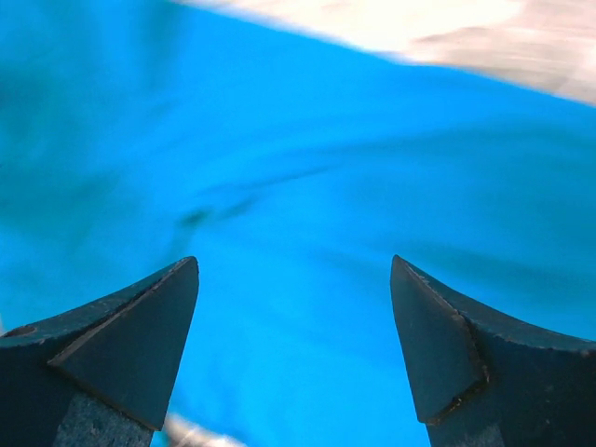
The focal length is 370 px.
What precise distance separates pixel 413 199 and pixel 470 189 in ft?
0.105

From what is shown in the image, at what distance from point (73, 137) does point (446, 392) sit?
1.005ft

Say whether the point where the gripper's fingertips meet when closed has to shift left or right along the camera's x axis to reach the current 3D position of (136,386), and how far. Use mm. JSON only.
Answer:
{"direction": "left", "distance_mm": 39}

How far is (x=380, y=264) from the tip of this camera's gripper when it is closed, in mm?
98

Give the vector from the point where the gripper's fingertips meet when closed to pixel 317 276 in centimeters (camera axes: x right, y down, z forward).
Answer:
(1.3, 1.8, 9.7)

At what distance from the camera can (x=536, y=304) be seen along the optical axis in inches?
8.25

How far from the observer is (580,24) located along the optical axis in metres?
0.178

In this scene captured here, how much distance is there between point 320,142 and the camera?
22.4 centimetres

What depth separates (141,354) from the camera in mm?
99

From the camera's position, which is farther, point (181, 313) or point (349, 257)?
point (349, 257)

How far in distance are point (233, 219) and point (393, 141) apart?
0.119 meters

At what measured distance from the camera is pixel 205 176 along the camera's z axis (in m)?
0.254

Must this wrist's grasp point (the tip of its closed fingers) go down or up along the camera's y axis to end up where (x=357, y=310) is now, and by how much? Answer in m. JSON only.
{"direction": "down", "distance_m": 0.040}

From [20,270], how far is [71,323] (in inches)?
12.82

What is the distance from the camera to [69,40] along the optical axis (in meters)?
0.263

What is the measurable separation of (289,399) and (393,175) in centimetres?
18.3

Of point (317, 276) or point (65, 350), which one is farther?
point (317, 276)

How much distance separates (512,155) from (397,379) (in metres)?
0.158

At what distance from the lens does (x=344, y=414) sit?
0.866 feet

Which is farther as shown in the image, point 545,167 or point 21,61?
point 21,61

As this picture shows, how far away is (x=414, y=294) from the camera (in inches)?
4.49

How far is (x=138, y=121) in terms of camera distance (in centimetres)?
25.7

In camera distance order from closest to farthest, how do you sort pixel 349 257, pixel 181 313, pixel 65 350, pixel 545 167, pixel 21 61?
pixel 65 350, pixel 181 313, pixel 545 167, pixel 349 257, pixel 21 61

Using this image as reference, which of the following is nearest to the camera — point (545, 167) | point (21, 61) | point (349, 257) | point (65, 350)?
point (65, 350)

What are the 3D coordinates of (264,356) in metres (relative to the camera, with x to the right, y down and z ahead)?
(-0.030, 0.100, 0.273)

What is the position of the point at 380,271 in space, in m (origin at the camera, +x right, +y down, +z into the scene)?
(0.048, 0.032, 0.233)

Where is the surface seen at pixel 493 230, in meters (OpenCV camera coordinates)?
(0.107, 0.005, 0.207)
